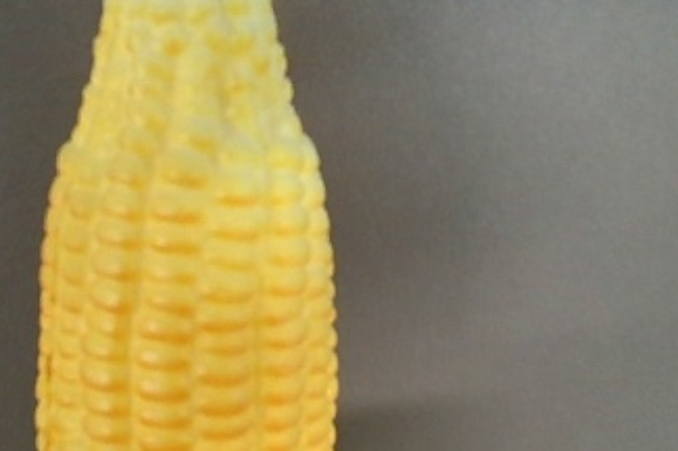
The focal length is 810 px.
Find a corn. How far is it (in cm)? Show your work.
Location: (186, 387)
Opposite edges: (41, 309), (331, 314)
Apparent size = √((331 − 41)² + (314 − 309)²) = 290 px
Actual size ≈ 4.2 cm
Depth = focal length × actual size ÷ apparent size = 810 × 4.2 ÷ 290 = 11.7 cm
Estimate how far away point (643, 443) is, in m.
0.169
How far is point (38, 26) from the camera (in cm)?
13.2
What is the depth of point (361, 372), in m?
0.160
